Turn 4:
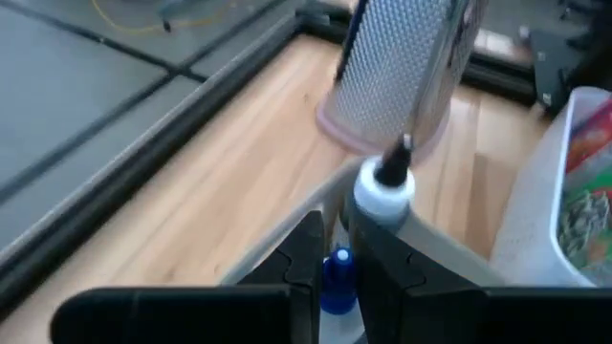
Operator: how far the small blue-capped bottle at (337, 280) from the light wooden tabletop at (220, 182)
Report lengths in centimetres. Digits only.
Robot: 18.3
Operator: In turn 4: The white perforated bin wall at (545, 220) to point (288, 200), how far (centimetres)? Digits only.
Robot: 16.7
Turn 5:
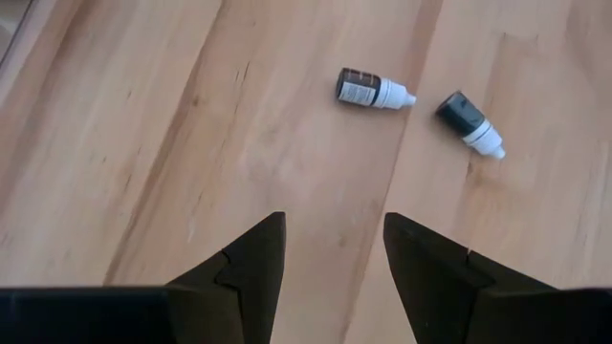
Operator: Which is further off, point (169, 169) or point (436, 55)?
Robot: point (436, 55)
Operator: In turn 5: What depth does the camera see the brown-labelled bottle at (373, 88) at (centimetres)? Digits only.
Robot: 18.7
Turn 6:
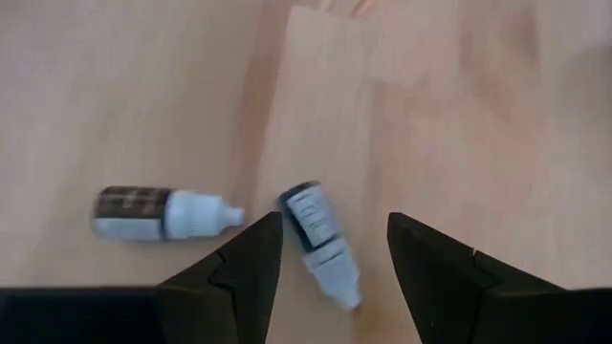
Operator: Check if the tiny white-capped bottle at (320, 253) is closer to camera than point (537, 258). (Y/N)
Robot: Y
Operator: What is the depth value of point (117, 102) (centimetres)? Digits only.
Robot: 13.4
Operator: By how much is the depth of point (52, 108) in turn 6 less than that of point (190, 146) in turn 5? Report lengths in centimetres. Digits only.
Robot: 5.8
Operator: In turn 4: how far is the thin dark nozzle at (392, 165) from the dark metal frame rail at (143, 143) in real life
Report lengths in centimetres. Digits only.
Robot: 20.7
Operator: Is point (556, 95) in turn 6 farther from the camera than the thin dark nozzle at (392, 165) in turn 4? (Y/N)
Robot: Y
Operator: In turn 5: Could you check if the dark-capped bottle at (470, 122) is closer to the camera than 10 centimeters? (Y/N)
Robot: N
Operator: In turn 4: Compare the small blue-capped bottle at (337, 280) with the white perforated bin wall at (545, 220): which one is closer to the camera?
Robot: small blue-capped bottle
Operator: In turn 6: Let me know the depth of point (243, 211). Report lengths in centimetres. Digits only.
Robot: 13.0
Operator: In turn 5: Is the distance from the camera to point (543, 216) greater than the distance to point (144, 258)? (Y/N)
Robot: Y
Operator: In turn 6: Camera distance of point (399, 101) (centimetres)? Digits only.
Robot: 15.6
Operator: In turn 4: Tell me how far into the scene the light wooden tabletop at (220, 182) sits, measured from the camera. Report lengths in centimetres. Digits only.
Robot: 25.4
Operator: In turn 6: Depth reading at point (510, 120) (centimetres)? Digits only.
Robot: 16.4
